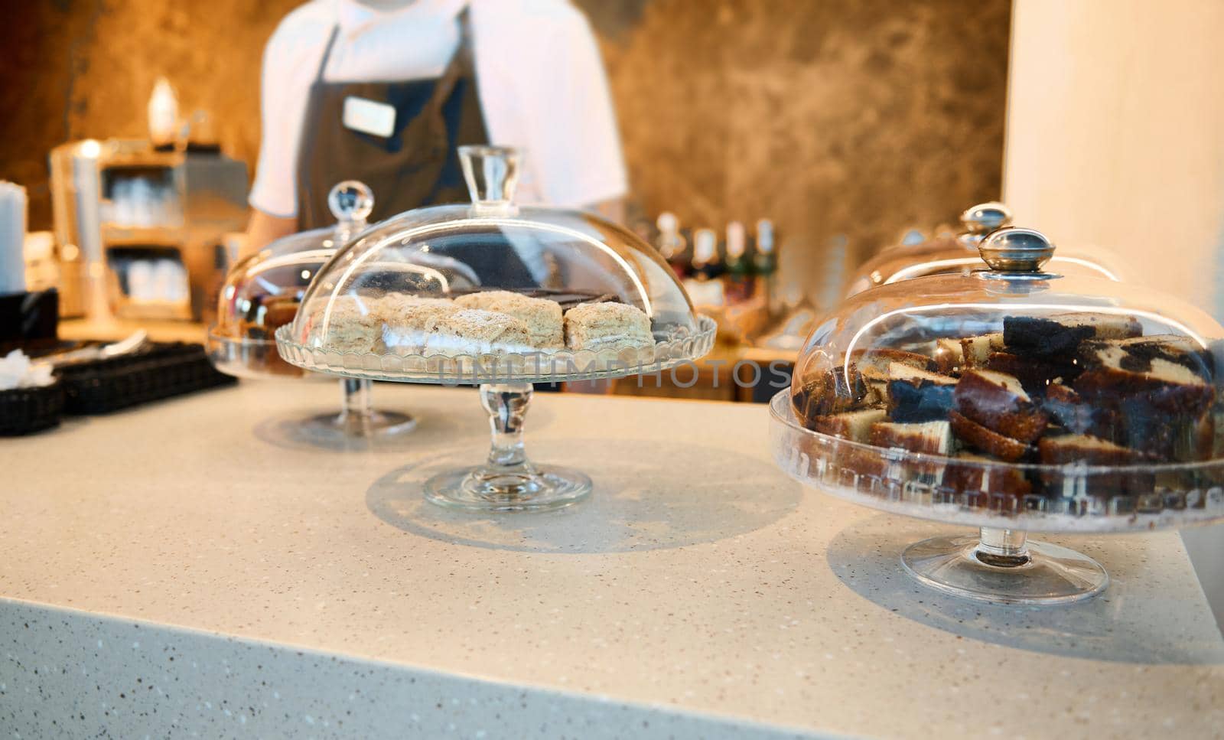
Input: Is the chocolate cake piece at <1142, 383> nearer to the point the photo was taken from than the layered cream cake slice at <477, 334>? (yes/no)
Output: yes
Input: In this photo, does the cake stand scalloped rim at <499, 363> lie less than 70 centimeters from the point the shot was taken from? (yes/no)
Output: no
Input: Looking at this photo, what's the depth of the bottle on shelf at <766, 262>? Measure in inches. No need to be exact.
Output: 121
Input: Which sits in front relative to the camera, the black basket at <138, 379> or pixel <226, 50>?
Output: black basket at <138, 379>
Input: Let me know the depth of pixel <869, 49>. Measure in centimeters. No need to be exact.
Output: 297
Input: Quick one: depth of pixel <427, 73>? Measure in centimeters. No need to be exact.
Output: 272
